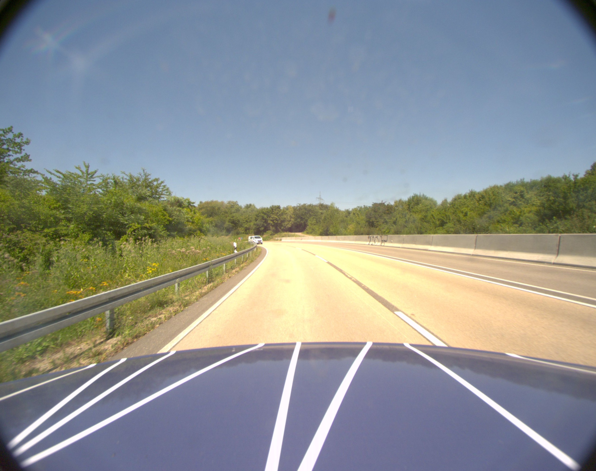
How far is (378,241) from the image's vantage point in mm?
22892

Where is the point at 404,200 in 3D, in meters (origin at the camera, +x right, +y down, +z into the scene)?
(29.87, -10.52, 59.29)

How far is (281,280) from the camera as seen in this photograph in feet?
25.9

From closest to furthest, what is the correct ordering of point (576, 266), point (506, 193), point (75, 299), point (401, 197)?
point (75, 299), point (576, 266), point (506, 193), point (401, 197)

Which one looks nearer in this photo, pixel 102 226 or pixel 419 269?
pixel 419 269

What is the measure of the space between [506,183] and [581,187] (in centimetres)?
2825

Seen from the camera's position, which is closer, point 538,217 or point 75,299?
point 75,299

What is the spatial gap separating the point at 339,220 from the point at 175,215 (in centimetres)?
6124

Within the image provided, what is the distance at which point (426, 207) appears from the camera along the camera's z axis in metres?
51.0

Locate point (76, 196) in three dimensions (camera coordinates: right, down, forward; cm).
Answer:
(-1322, -242, 1243)

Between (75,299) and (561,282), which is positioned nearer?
(75,299)

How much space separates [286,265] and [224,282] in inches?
169

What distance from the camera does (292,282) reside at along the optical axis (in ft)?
24.9

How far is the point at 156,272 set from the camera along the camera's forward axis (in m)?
7.27

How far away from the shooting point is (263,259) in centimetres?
1567

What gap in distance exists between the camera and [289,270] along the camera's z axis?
33.3ft

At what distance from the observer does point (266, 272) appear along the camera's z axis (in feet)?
32.7

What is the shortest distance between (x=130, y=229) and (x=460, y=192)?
56.5m

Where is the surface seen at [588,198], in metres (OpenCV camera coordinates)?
(28.37, -3.81, 20.52)

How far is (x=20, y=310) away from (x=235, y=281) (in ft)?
16.6

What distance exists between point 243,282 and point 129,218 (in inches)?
433

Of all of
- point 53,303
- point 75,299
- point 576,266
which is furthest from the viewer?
point 576,266

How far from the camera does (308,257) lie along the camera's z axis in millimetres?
15405
